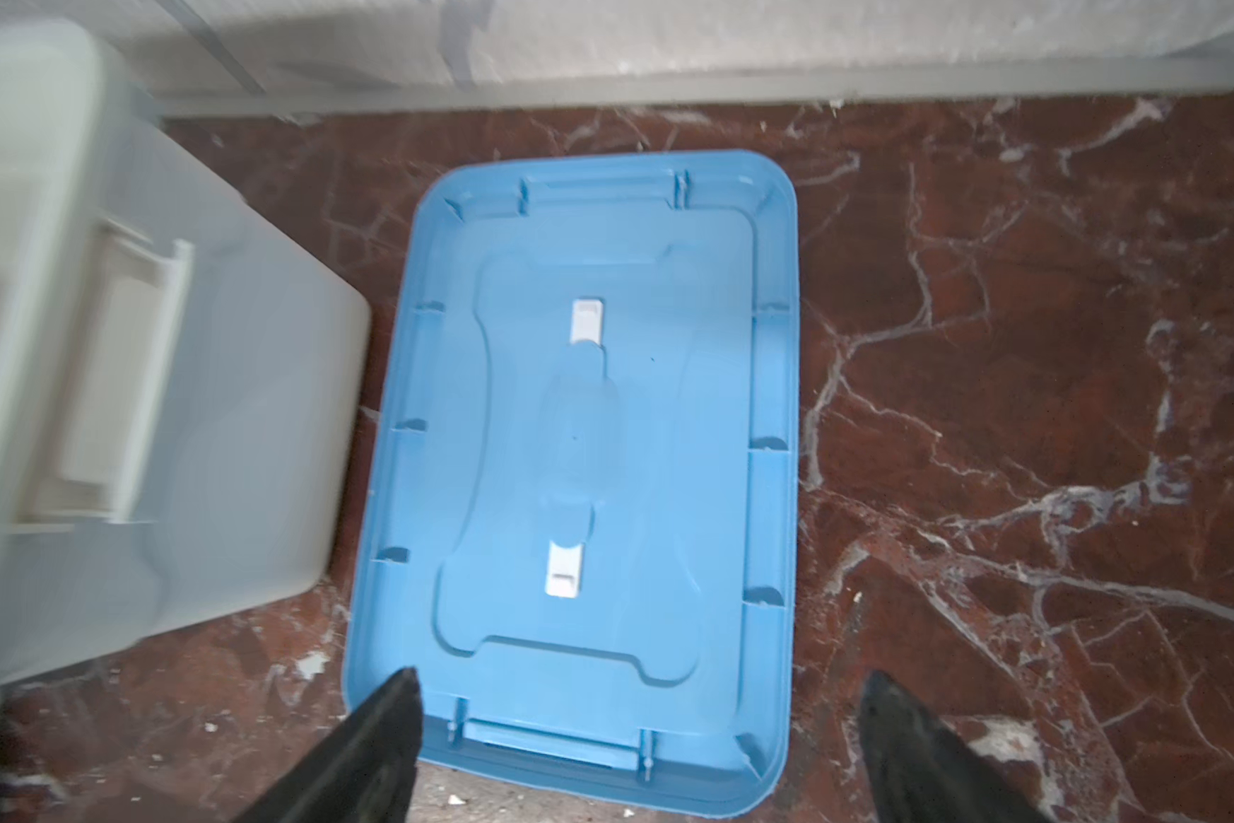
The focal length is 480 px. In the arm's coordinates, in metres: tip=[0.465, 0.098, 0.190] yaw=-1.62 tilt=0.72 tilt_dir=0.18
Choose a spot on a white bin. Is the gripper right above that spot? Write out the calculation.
White bin: at (167, 336)
Going straight down, the gripper lands at: (691, 592)
Offset right in the picture ≈ -0.170 m
Offset up in the picture ≈ 0.094 m
Picture right, in the arm's axes = (cos(yaw), sin(yaw)) = (cos(-1.62), sin(-1.62)) = (-0.049, -0.999)
Picture up, in the arm's axes = (-sin(yaw), cos(yaw)) = (0.999, -0.049)
Move = offset right × picture right + offset up × picture up = -0.170 × (-0.049, -0.999) + 0.094 × (0.999, -0.049) = (0.102, 0.165) m
Goal = tip + move = (0.465, 0.098) + (0.102, 0.165) = (0.567, 0.263) m
Distance to move = √(0.102² + 0.165²) = 0.194 m
Lined up (within 0.02 m)? 0.194 ≥ 0.02, so no
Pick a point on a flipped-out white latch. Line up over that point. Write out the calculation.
Flipped-out white latch: at (563, 558)
Going straight down, the gripper lands at: (691, 592)
Offset right in the picture ≈ -0.072 m
Offset up in the picture ≈ 0.017 m
Picture right, in the arm's axes = (cos(yaw), sin(yaw)) = (cos(-1.62), sin(-1.62)) = (-0.049, -0.999)
Picture up, in the arm's axes = (-sin(yaw), cos(yaw)) = (0.999, -0.049)
Move = offset right × picture right + offset up × picture up = -0.072 × (-0.049, -0.999) + 0.017 × (0.999, -0.049) = (0.021, 0.071) m
Goal = tip + move = (0.465, 0.098) + (0.021, 0.071) = (0.486, 0.169) m
Distance to move = √(0.021² + 0.071²) = 0.074 m
Lined up before the move (within 0.02 m)? 0.074 ≥ 0.02, so no
